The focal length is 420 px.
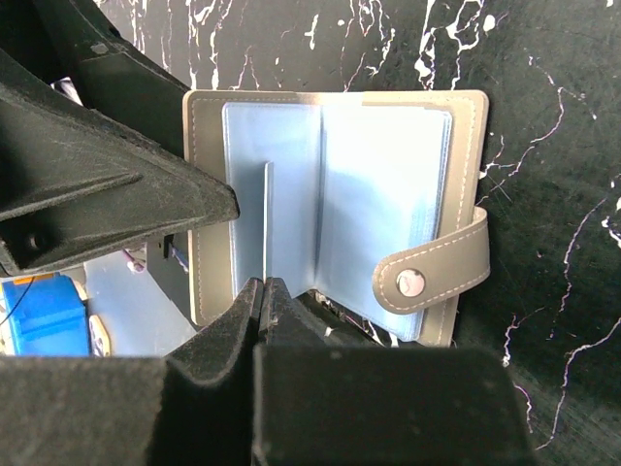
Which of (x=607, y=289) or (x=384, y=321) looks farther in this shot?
(x=384, y=321)

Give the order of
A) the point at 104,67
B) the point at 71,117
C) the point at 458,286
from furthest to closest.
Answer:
the point at 104,67 → the point at 458,286 → the point at 71,117

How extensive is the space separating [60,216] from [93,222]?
1.2 centimetres

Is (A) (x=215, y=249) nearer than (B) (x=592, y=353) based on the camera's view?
No

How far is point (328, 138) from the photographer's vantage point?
0.657 ft

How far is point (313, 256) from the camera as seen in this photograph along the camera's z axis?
216 millimetres

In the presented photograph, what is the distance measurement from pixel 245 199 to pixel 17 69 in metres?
0.09

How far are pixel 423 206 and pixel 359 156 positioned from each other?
0.04m

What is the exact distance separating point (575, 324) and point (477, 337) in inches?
1.45

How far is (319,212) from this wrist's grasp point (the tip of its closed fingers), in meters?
0.07

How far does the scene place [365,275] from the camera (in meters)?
0.20

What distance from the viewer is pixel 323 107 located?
20.2 cm

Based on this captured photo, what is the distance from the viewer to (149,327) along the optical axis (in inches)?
19.34

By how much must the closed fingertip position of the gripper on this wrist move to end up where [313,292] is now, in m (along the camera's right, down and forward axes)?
(0.018, 0.016, 0.100)

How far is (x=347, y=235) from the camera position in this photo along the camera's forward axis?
0.20 m

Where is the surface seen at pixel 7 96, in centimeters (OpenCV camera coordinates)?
(-8.7, -3.9, 11.5)

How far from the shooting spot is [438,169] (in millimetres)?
165

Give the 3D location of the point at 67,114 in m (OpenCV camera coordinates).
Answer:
(-0.074, -0.036, 0.124)

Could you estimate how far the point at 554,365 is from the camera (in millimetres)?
151

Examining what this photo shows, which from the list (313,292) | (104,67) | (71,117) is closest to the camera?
(71,117)

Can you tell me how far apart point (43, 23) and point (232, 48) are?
0.391 feet

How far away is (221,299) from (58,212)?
0.08 metres

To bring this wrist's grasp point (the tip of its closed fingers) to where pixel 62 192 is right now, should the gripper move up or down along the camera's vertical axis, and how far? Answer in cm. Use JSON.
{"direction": "up", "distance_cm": 3.3}

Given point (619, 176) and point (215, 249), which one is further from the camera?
point (215, 249)

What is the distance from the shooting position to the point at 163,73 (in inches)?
7.23

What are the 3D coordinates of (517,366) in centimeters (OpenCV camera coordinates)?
(7.7, 5.0, 16.1)

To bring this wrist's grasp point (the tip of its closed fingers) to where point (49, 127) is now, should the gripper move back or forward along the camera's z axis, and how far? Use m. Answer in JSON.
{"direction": "back", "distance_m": 0.020}
